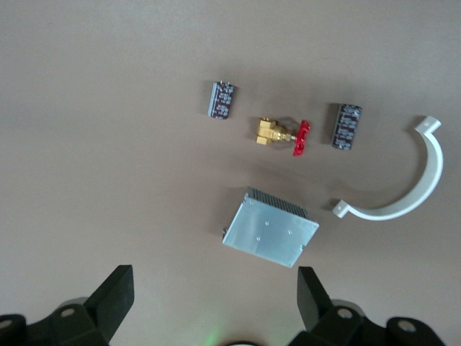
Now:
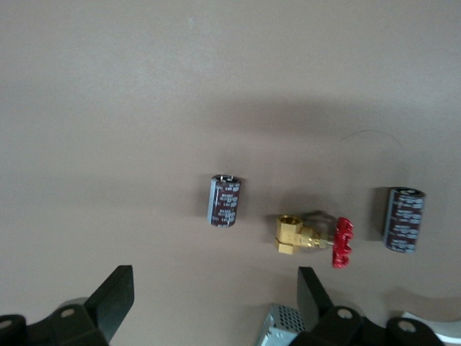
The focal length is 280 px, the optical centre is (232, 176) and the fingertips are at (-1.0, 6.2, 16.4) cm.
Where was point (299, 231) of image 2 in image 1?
[272, 127]
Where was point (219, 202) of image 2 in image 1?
[218, 99]
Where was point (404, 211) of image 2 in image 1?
[346, 118]
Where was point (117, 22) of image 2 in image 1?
out of view
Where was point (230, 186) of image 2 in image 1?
[227, 87]
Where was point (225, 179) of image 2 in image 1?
[223, 84]
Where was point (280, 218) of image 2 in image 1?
[260, 118]
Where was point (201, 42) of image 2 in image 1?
out of view
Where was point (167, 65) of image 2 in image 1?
out of view
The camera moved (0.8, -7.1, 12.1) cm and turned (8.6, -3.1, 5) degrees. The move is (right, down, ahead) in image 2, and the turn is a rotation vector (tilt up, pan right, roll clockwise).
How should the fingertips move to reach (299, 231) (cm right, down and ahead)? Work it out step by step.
In image 1: (272, 127)
Lens distortion: small
Without the rotation = (272, 127) rotated by (-8.6, 3.1, -5) degrees = (284, 165)
Disparity in y = 165 - 231 = -66 px
Pixels from centre = 165 - 176 = -11 px
Depth = (focal length · move down - pixels from centre · move ahead) / disparity = (280 · (-7.1) - (-11) · 12.1) / (-66) = (-1988 - (-133.1)) / (-66) = -1854.9 / (-66) = 28.1 cm
Right of the camera = (x - centre x) · depth / focal length = (299 - 232) · 28.1 / 280 = 6.7 cm
Down from the camera = (y - centre y) · depth / focal length = (231 - 176) · 28.1 / 280 = 5.5 cm
Offset = (right, down, depth) - fingertips = (6.7, 5.5, 28.1) - (-1.0, 6.2, 16.4) = (7.7, -0.7, 11.7) cm
Between the fingers? no
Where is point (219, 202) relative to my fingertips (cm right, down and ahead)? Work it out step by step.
In image 1: (218, 99)
Lens distortion: small
Without the rotation = (218, 99) rotated by (-8.6, 3.1, -5) degrees = (229, 144)
Disparity in y = 144 - 202 = -58 px
Pixels from centre = 144 - 176 = -32 px
Depth = (focal length · move down - pixels from centre · move ahead) / disparity = (280 · (-7.1) - (-32) · 12.1) / (-58) = (-1988 - (-387.2)) / (-58) = -1600.8 / (-58) = 27.6 cm
Right of the camera = (x - centre x) · depth / focal length = (219 - 232) · 27.6 / 280 = -1.3 cm
Down from the camera = (y - centre y) · depth / focal length = (202 - 176) · 27.6 / 280 = 2.6 cm
Offset = (right, down, depth) - fingertips = (-1.3, 2.6, 27.6) - (-1.0, 6.2, 16.4) = (-0.3, -3.6, 11.2) cm
Between the fingers? no
